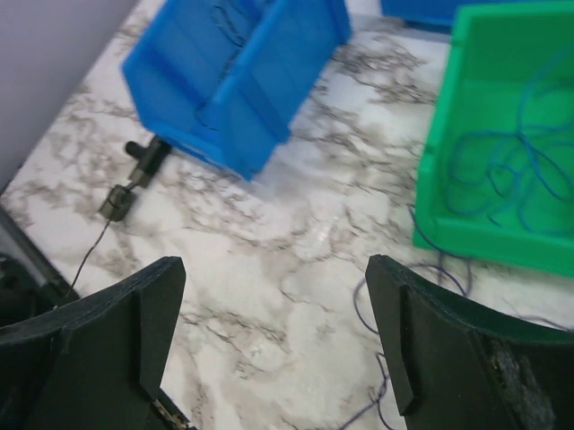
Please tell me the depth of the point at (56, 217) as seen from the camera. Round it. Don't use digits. fifty centimetres
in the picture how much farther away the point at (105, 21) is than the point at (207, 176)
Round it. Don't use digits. twenty-one centimetres
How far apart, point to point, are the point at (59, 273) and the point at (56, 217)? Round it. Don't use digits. nine centimetres
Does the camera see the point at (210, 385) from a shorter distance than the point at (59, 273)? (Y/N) Y
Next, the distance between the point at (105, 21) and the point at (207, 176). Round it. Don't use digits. forty-four centimetres
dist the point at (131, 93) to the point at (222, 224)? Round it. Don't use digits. seventeen centimetres
